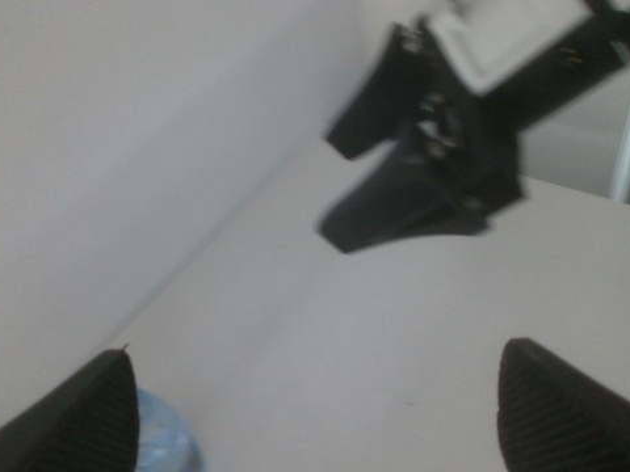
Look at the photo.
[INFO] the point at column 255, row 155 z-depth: 843mm
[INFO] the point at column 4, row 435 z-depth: 84mm
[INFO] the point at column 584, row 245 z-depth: 704mm
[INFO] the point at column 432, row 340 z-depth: 644mm
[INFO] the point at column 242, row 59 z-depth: 762mm
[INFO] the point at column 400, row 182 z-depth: 235mm
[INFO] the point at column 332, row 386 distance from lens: 632mm
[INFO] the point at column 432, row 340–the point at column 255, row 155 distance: 369mm
